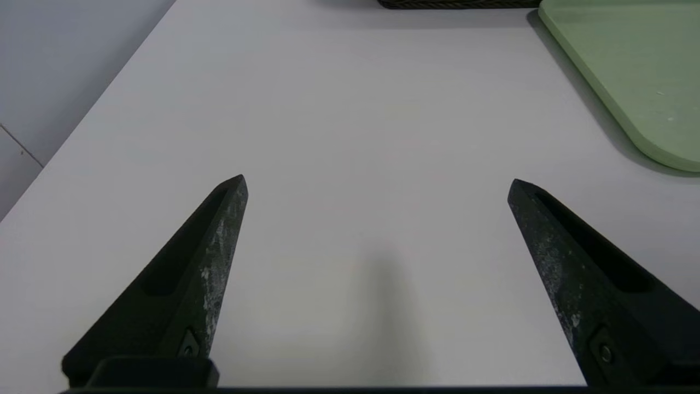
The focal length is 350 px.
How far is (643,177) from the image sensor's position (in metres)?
0.232

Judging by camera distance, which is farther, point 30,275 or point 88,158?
point 88,158

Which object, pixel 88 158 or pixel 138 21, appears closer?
pixel 88 158

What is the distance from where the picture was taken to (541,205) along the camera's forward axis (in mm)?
104

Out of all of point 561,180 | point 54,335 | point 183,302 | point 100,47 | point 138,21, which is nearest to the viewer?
point 183,302

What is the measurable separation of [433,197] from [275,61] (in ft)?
0.708

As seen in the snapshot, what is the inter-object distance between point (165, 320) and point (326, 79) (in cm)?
28.2

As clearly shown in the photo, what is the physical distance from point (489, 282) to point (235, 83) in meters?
0.267

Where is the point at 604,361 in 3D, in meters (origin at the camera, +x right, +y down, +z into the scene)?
(0.056, 0.036, 0.076)

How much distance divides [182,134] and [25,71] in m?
0.119

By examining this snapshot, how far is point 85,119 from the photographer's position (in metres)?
0.289

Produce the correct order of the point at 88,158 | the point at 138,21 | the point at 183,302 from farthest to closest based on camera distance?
the point at 138,21 > the point at 88,158 > the point at 183,302

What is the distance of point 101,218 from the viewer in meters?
0.222

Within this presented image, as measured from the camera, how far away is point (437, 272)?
192 mm

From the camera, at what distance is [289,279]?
19.1 centimetres

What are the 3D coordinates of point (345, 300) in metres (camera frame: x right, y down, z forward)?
(-0.002, 0.052, 0.183)

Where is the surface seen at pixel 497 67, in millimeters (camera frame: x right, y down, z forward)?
(137, -122, 324)

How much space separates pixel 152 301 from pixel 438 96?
0.275 metres

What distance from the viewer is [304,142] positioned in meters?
0.263

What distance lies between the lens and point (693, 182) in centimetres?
22.8

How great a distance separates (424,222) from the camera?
213 mm

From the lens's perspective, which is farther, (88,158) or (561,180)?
(88,158)

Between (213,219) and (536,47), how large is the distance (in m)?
0.369
